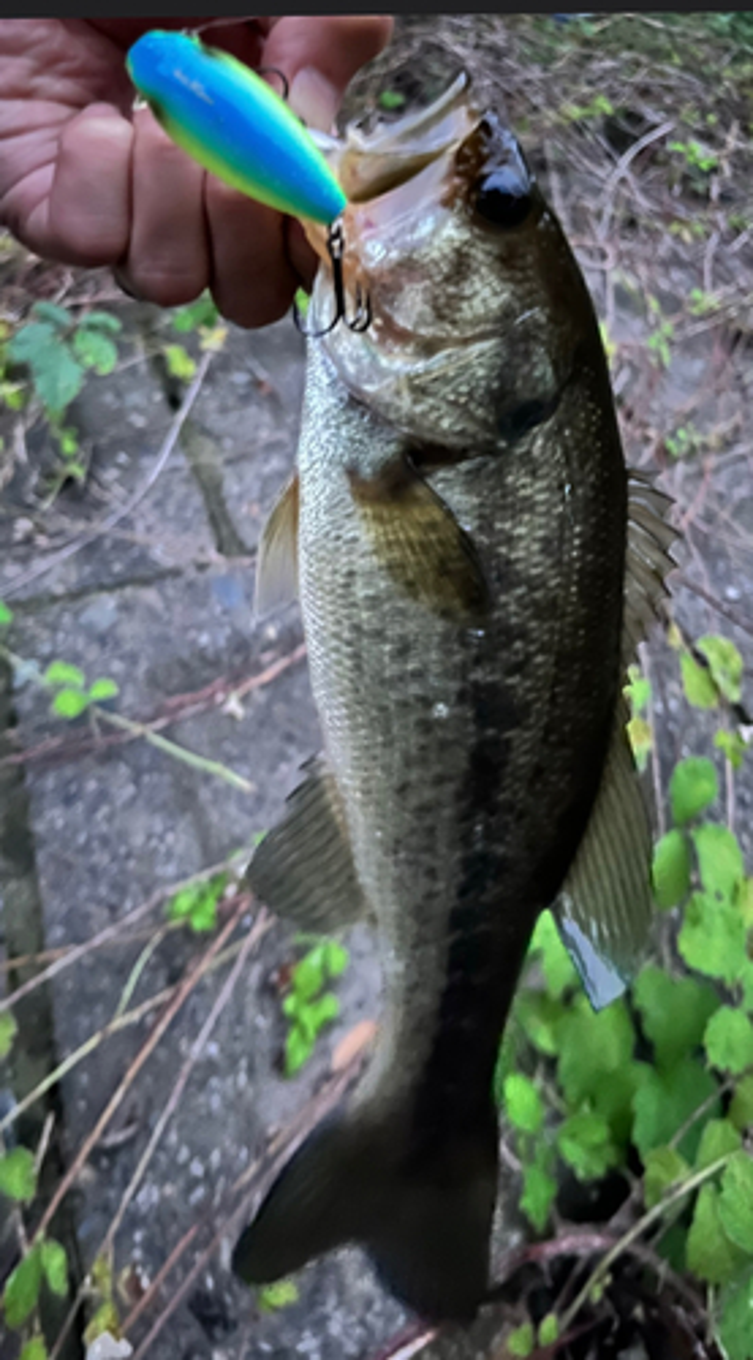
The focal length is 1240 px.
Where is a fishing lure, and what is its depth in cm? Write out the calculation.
Pixel: (243, 137)
Opposite edges: (148, 34), (368, 322)
Size in the image = √((368 − 148)² + (322 − 34)²) = 362 px
Physical size ≈ 8.0 cm
Distance = focal length × physical size / size in the image = 1240 × 8.0 / 362 = 27.4 cm
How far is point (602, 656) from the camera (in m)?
0.409
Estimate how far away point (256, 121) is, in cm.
27.5
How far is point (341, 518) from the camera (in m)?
0.412
